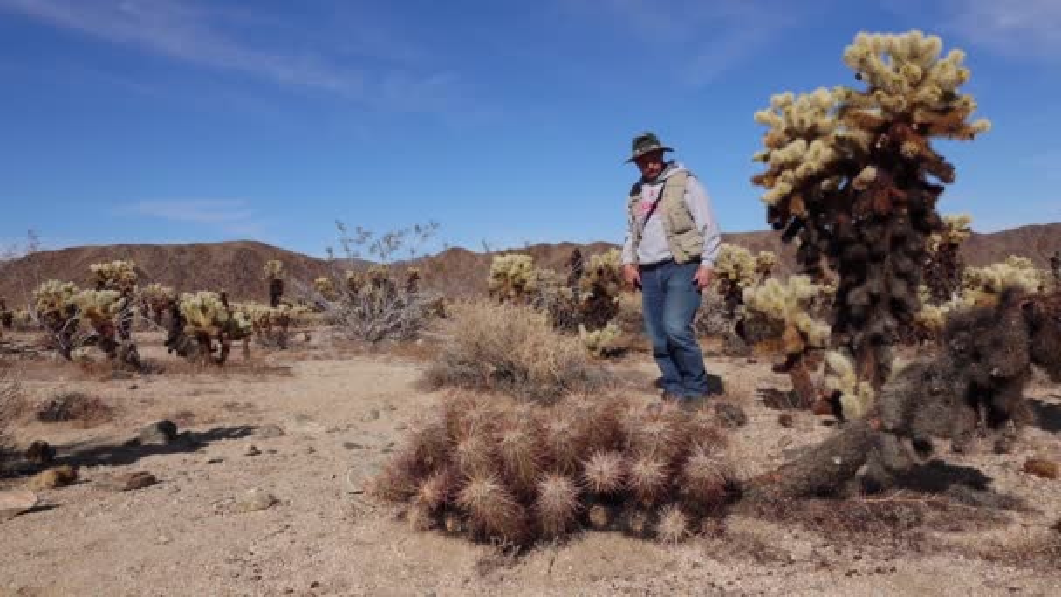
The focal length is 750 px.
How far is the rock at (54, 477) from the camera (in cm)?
412.9
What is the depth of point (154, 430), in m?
5.379
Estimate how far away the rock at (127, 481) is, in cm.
411.3
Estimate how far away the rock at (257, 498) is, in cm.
369.2
